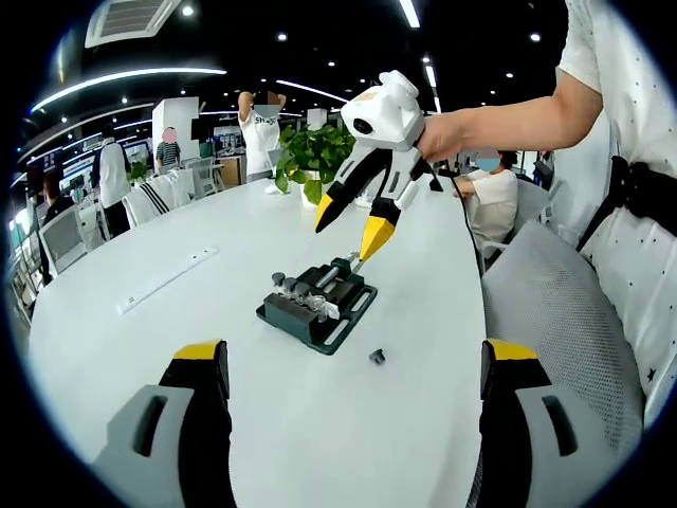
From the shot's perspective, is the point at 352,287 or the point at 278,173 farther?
the point at 278,173

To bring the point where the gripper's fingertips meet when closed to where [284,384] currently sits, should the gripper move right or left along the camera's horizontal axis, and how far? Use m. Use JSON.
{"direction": "left", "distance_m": 0.078}

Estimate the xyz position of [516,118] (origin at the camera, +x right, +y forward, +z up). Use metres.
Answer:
(0.212, 0.186, 0.166)

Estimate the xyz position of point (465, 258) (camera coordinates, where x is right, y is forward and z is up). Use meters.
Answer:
(0.277, 0.480, -0.025)

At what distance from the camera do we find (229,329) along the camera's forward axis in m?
0.273

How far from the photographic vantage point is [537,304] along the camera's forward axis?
236 millimetres

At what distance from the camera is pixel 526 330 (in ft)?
0.768

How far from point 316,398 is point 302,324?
0.299ft

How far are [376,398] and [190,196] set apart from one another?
118.8 cm

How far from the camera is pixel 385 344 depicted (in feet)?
0.892

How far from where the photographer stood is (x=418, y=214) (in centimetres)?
75.6

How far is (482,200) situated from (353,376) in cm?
105.3

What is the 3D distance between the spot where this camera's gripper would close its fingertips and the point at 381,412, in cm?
13.6

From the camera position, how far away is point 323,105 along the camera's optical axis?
5126 millimetres

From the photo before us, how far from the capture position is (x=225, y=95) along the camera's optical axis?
396.2cm

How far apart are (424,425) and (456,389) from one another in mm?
62

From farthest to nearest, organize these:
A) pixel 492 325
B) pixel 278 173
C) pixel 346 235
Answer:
1. pixel 278 173
2. pixel 346 235
3. pixel 492 325

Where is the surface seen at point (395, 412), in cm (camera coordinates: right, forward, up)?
(4.8, 18.5, -17.2)

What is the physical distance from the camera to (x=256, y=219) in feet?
2.184

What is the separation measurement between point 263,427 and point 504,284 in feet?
1.377

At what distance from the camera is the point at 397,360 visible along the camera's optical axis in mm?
249

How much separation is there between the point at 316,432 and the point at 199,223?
0.728 metres

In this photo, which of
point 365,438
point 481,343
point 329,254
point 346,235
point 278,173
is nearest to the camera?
point 365,438

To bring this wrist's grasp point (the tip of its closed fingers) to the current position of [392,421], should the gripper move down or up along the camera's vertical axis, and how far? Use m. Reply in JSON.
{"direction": "down", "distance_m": 0.119}

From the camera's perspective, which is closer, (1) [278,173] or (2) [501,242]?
(1) [278,173]

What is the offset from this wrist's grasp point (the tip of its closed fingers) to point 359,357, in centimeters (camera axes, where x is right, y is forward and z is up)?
(0.8, 13.8, -7.6)

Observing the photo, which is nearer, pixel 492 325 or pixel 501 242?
pixel 492 325
